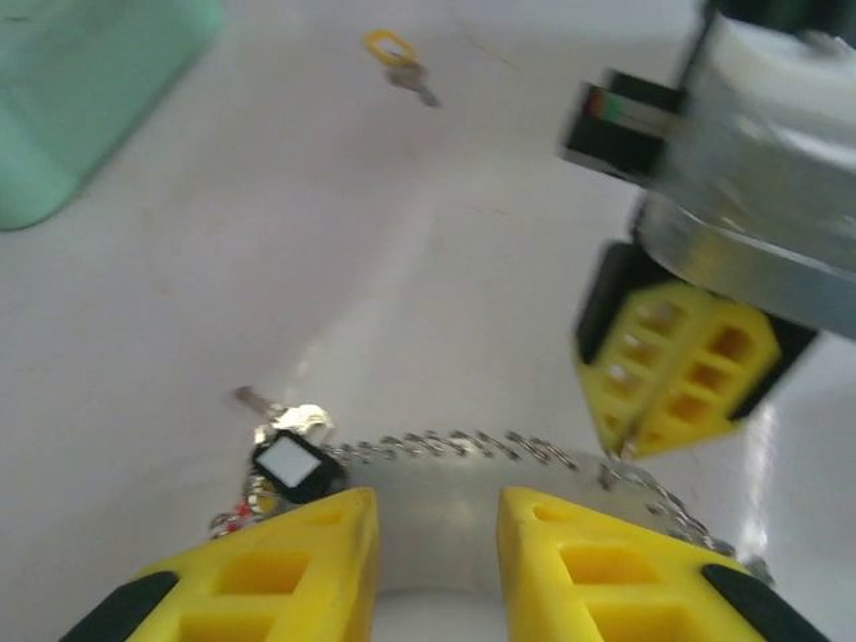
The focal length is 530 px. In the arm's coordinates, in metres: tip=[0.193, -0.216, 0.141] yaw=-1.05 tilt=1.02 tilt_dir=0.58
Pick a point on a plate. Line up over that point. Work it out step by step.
Plate: pixel (455, 488)
Spot straight below the gripper: (469, 588)
Error right in the picture ≈ -0.004 m
Error up in the picture ≈ 0.036 m
Picture right, in the arm's axes = (cos(yaw), sin(yaw)) = (cos(-1.05), sin(-1.05)) = (0.498, -0.867)
Picture up, in the arm's axes = (-sin(yaw), cos(yaw)) = (0.867, 0.498)
Move = error right · picture right + error up · picture up = -0.004 · (0.498, -0.867) + 0.036 · (0.867, 0.498) = (0.029, 0.021) m
Goal = tip + move = (0.193, -0.216) + (0.029, 0.021) = (0.222, -0.195) m
Length of the move = √(0.029² + 0.021²) = 0.036 m
Already lined up (within 0.02 m)? 0.036 ≥ 0.02, so no
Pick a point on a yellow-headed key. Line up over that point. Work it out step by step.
Yellow-headed key: pixel (397, 60)
Spot straight below the gripper: (469, 588)
Error right in the picture ≈ -0.034 m
Error up in the picture ≈ 0.338 m
Picture right, in the arm's axes = (cos(yaw), sin(yaw)) = (cos(-1.05), sin(-1.05)) = (0.498, -0.867)
Picture up, in the arm's axes = (-sin(yaw), cos(yaw)) = (0.867, 0.498)
Move = error right · picture right + error up · picture up = -0.034 · (0.498, -0.867) + 0.338 · (0.867, 0.498) = (0.276, 0.198) m
Goal = tip + move = (0.193, -0.216) + (0.276, 0.198) = (0.469, -0.018) m
Length of the move = √(0.276² + 0.198²) = 0.340 m
Already lined up (within 0.02 m)? 0.340 ≥ 0.02, so no
